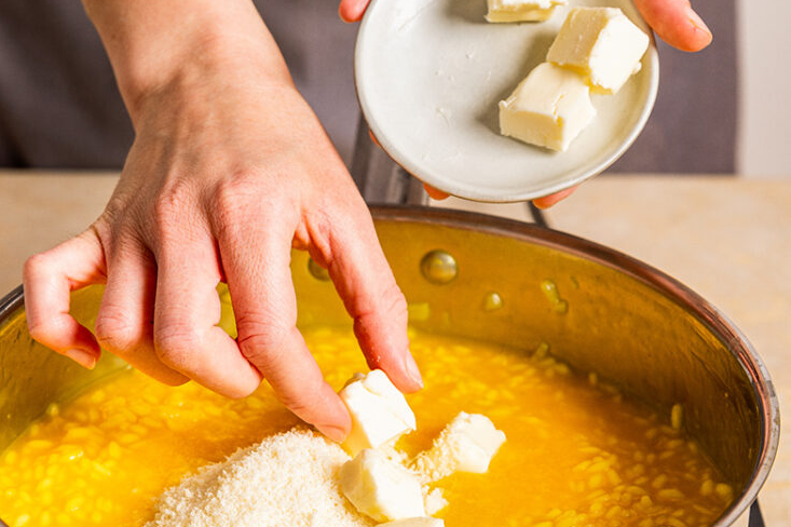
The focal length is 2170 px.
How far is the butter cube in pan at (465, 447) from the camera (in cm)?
66.8
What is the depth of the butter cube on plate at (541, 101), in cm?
66.8
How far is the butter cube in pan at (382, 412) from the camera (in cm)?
65.2
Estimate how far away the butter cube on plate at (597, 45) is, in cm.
66.2
